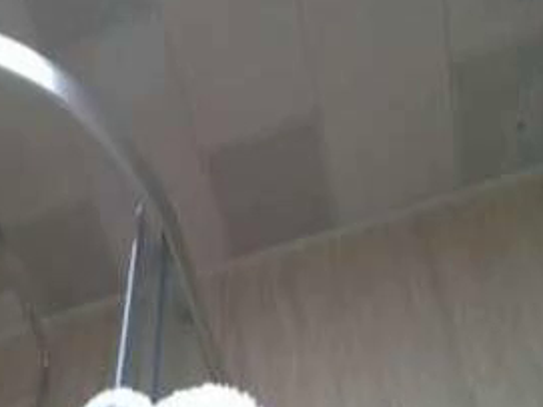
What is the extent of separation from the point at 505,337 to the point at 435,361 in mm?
146

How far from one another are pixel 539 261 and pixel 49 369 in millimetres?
1218

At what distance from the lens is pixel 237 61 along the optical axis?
61.72 inches

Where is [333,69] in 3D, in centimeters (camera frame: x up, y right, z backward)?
(23.1, 13.2, -160.5)

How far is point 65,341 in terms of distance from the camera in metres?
1.745

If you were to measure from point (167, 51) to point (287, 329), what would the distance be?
58.6 centimetres

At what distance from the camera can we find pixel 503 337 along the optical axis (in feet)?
4.944

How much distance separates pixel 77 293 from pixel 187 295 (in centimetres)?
57.8

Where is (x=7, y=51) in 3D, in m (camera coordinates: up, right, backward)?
(0.205, -0.467, -1.107)

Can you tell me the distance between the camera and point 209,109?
1.613 metres

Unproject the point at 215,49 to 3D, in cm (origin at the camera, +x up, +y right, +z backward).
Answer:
(26.8, -13.7, -154.9)

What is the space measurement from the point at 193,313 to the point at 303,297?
40.4cm

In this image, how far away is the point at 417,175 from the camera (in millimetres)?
1750

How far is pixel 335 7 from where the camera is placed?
1.539 metres

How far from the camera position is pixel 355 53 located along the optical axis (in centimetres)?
159.1

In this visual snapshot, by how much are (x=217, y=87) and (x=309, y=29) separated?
230 mm

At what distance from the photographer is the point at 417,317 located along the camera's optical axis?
1.585 meters

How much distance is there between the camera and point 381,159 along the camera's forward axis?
172.0 cm
